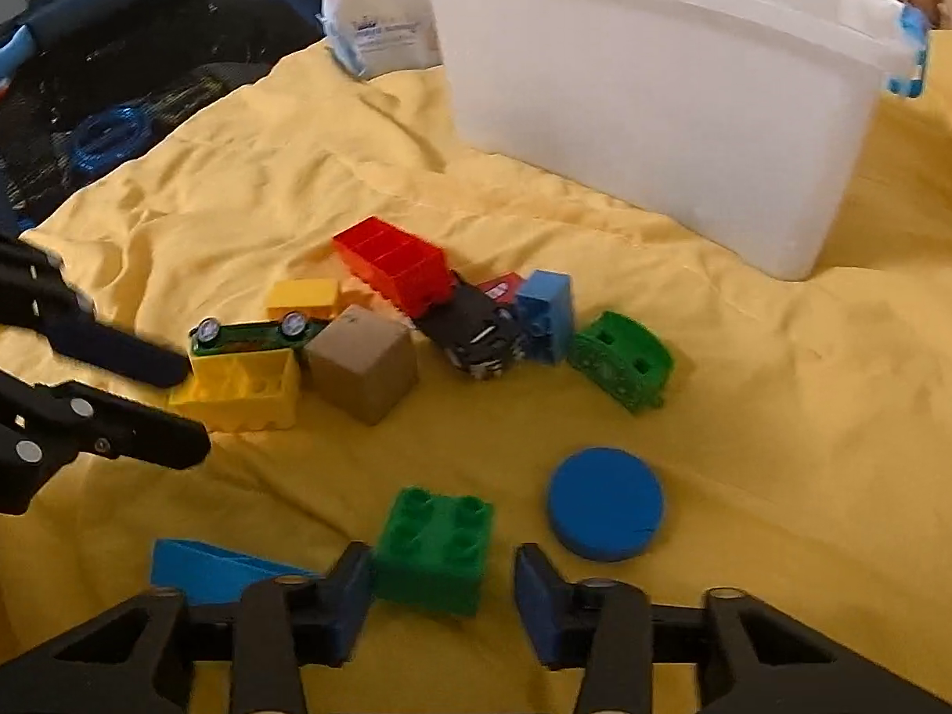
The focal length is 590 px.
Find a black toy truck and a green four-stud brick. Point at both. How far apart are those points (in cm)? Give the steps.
Black toy truck: pixel (479, 337), depth ≈ 21.9 cm
Green four-stud brick: pixel (436, 548), depth ≈ 16.4 cm
Gap across the image ≈ 7.0 cm
Depth gap = 21.9 - 16.4 = 5.5 cm
Distance = sqrt(gap across the image^2 + depth gap^2) = sqrt(7.0^2 + 5.5^2) = 8.9 cm
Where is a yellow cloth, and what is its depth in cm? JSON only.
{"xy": [804, 395], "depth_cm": 20.7}
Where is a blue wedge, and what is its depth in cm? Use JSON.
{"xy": [217, 571], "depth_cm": 14.6}
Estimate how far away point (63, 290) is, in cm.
16.6
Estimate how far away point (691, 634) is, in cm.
8.6
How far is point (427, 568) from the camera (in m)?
0.16
